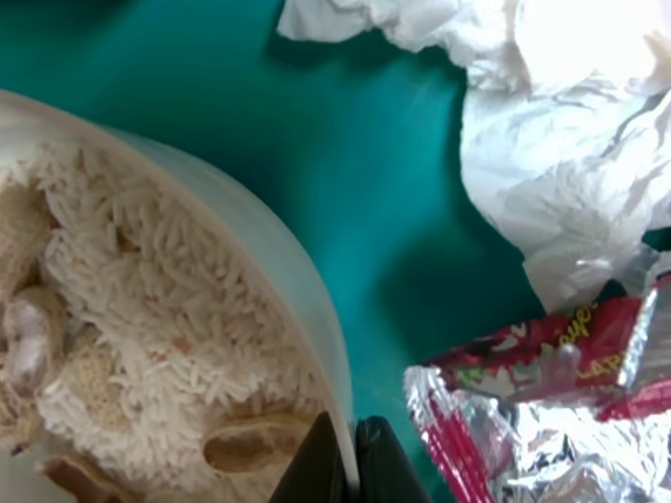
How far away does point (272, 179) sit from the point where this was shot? Around 124 millimeters
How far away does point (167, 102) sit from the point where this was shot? Around 119 millimeters
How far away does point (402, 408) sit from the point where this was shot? Around 141 millimeters
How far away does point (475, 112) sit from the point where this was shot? Around 113 millimeters
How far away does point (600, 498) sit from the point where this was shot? Around 105 millimeters
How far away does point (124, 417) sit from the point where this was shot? Around 117 millimeters
